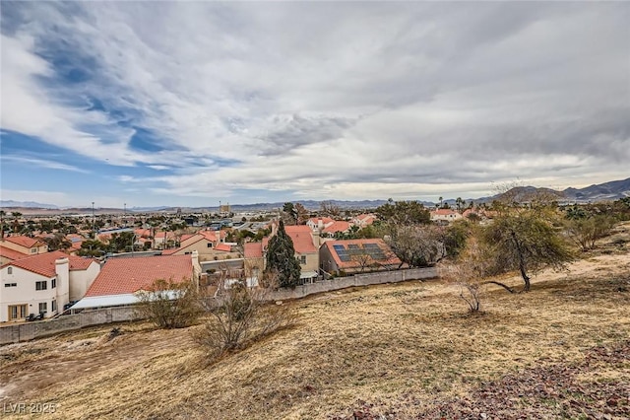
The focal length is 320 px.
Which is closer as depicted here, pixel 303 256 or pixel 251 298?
pixel 251 298

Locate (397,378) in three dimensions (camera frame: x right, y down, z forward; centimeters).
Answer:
(241, 492, 943)

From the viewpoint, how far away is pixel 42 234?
241 ft

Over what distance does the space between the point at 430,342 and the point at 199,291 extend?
1567cm

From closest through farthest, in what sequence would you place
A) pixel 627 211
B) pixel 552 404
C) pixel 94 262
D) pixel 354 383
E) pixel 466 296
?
1. pixel 552 404
2. pixel 354 383
3. pixel 466 296
4. pixel 94 262
5. pixel 627 211

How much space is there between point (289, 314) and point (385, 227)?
2578 cm

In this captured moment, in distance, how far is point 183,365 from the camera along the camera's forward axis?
13.7 meters

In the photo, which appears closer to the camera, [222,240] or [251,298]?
[251,298]

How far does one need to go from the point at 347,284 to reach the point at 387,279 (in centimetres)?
432

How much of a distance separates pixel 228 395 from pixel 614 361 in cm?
1089

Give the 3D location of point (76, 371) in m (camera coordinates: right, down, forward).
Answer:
(-11.56, 7.80, 15.59)

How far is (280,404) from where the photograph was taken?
8.73 meters

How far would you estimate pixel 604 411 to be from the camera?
6500 mm

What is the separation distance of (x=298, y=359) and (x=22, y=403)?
436 inches

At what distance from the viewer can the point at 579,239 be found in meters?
35.5

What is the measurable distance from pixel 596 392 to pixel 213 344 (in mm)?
12886

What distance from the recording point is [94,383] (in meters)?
13.4

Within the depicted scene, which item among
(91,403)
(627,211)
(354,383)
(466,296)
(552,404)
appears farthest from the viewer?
(627,211)

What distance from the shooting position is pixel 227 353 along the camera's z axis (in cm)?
1405

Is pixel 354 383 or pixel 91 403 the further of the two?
pixel 91 403

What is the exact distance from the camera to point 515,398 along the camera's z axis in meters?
7.45

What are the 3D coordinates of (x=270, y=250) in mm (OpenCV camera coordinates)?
(-4111, 3750, 29547)

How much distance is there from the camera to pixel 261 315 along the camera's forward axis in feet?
57.5
